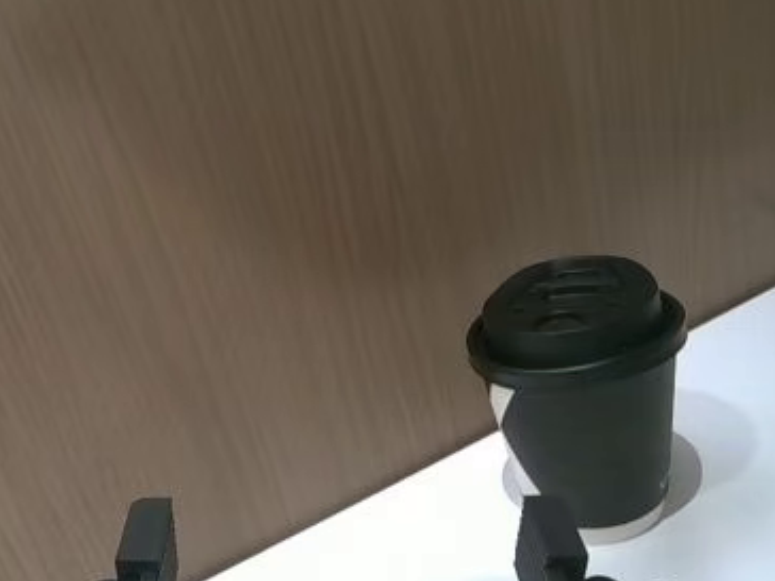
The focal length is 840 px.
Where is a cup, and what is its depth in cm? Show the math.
Location: (578, 339)
Opposite edges: (489, 387), (671, 408)
Apparent size = √((671 − 489)² + (408 − 387)²) = 183 px
Physical size ≈ 7.5 cm
Depth = focal length × physical size ÷ apparent size = 840 × 7.5 ÷ 183 = 34.4 cm
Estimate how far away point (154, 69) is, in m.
0.343
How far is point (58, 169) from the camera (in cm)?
33.9
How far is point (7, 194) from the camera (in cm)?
33.3
